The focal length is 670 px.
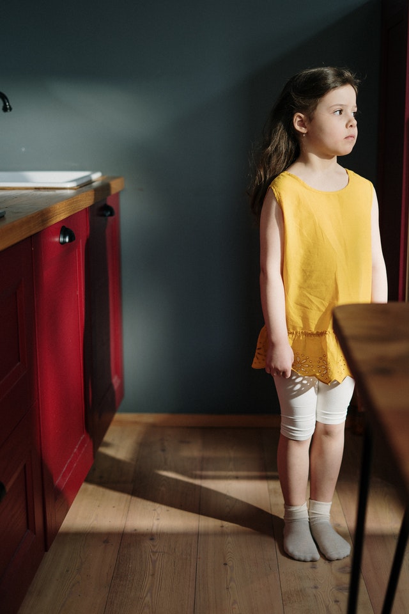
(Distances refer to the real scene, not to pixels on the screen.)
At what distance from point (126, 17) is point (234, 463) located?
4.66 ft

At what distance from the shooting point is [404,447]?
446 mm

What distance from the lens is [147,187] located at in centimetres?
221

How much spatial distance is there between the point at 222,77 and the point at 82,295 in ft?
2.89

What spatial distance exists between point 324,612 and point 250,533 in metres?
0.34

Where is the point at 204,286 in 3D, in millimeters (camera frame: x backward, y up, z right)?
(-2260, 68, 1)

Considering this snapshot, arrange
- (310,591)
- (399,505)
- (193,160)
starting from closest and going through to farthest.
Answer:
(310,591) < (399,505) < (193,160)

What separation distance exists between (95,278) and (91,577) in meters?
0.79

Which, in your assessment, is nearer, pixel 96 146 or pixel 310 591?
pixel 310 591

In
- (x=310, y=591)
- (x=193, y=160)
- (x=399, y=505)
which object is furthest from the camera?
(x=193, y=160)

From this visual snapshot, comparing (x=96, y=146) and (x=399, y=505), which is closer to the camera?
(x=399, y=505)

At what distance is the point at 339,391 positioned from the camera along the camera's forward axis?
1625mm

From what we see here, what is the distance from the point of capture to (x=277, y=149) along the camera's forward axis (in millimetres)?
1624

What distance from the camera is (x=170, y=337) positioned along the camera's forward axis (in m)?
2.30

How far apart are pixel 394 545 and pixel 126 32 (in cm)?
166

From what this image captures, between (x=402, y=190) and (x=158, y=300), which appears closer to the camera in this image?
(x=402, y=190)

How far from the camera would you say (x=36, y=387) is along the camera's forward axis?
133cm

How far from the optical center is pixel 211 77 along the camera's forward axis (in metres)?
2.12

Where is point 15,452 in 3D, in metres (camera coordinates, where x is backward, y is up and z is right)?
(-1.20, -0.26, -0.34)

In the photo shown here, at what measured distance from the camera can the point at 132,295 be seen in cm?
229

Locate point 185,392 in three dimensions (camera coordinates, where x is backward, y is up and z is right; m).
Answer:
(-2.34, -0.30, -0.07)

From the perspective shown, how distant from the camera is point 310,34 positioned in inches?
82.0

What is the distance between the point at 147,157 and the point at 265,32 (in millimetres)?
532
